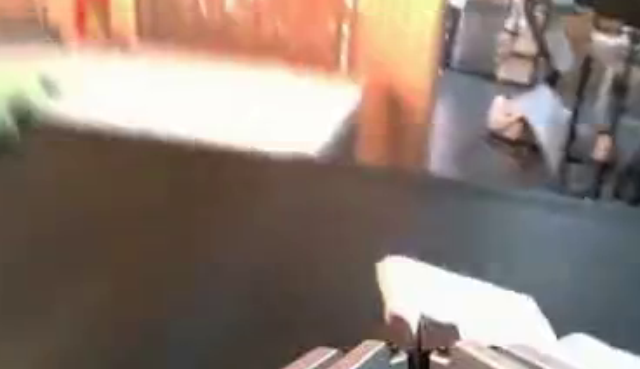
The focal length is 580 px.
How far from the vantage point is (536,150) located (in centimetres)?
367.7

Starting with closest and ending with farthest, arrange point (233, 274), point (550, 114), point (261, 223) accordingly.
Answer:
point (233, 274) < point (261, 223) < point (550, 114)

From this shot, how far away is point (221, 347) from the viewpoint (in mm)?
344

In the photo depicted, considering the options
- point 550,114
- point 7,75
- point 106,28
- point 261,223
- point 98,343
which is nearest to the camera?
point 98,343

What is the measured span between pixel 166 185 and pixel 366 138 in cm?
74.6

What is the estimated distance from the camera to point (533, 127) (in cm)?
358.3

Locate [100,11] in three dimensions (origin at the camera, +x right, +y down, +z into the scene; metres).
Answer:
(-0.480, -0.382, 1.334)

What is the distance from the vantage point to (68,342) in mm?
344

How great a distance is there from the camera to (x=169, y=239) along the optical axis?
1.541 ft

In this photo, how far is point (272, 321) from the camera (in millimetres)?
370

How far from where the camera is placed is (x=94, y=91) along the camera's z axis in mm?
918

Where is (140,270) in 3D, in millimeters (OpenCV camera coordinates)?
(-125, 61, 422)

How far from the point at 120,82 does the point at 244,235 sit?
1.965ft

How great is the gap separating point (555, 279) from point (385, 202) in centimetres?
18.3

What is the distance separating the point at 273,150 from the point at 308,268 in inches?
11.03

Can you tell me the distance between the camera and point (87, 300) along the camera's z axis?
1.261ft

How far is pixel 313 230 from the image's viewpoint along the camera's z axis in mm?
496

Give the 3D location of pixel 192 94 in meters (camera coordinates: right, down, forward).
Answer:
(-0.196, -0.140, 0.932)

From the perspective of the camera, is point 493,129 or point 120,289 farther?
point 493,129

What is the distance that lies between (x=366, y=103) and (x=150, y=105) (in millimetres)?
545

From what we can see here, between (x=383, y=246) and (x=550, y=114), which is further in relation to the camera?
(x=550, y=114)

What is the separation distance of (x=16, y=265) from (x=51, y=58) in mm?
799

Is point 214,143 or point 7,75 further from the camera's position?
point 7,75
